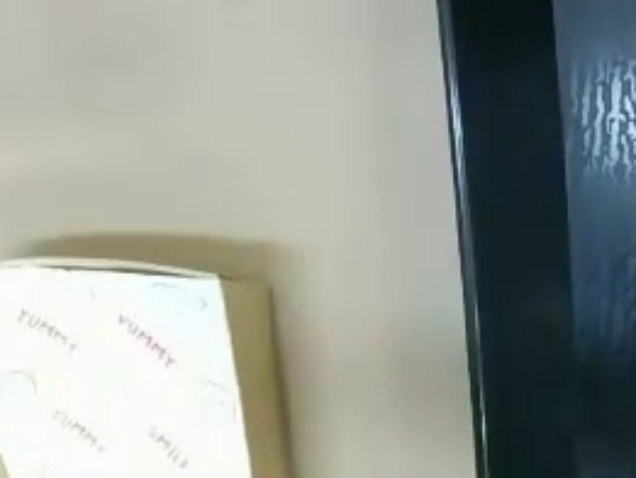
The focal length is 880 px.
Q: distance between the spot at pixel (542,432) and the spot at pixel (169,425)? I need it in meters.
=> 0.146 m
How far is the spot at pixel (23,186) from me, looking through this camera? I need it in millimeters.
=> 330 mm
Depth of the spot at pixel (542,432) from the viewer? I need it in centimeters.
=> 21.8 cm
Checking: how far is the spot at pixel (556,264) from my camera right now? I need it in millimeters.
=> 215 mm
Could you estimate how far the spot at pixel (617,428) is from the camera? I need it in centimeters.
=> 21.6 cm
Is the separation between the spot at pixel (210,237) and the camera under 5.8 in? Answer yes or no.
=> no
